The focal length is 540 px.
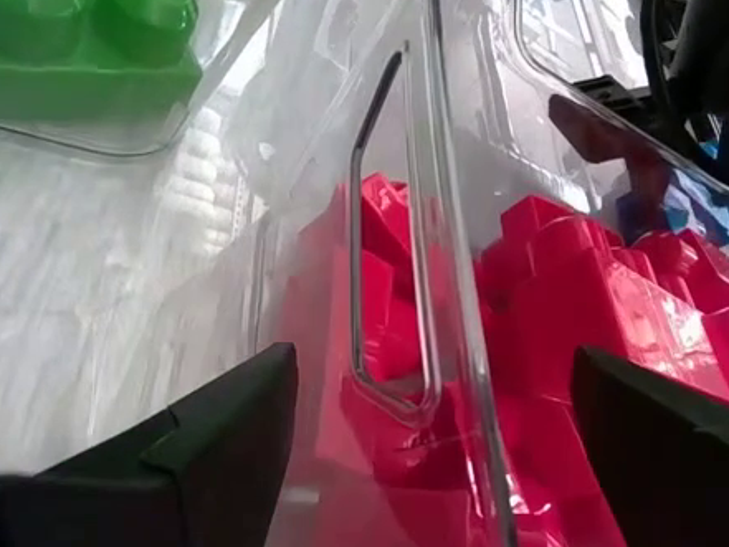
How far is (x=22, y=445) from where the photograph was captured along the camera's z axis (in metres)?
0.130

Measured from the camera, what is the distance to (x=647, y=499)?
0.262 feet

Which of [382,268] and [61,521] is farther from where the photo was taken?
[382,268]

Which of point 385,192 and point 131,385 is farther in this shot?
point 385,192

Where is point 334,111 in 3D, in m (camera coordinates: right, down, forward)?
(-0.013, -0.074, 0.247)

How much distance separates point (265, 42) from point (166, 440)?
0.215m

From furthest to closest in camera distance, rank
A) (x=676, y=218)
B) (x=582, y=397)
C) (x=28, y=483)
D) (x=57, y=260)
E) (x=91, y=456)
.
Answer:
(x=676, y=218) > (x=57, y=260) > (x=582, y=397) > (x=91, y=456) > (x=28, y=483)

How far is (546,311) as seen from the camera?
167 mm

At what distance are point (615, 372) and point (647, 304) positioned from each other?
87 mm

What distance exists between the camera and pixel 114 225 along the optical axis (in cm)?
16.6

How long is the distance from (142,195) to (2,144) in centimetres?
3.9

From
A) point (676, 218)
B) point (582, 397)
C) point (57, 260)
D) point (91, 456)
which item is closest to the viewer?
point (91, 456)

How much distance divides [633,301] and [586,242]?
24 mm

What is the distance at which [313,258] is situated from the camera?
19.1 cm

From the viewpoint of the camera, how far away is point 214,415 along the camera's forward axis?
0.072m

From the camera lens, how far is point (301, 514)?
15.4 cm

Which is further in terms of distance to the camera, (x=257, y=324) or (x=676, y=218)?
(x=676, y=218)

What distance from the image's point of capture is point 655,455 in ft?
0.255

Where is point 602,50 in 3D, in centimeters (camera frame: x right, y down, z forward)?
(22.4, -20.9, 49.2)

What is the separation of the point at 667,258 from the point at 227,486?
7.77 inches

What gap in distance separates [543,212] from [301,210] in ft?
0.298

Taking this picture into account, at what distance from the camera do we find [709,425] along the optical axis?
2.67 inches

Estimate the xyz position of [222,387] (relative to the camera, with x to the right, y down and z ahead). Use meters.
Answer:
(-0.022, 0.017, 0.082)
